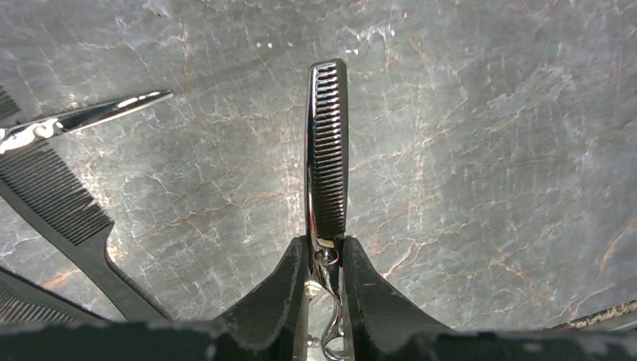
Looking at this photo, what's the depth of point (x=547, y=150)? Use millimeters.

373

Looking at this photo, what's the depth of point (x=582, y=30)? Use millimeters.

355

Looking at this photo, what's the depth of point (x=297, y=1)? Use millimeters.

267

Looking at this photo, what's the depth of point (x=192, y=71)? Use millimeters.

255

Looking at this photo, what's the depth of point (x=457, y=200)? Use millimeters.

350

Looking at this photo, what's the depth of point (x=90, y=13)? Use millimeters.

230

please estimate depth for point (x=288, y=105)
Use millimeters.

280

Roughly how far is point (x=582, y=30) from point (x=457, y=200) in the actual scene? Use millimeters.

186

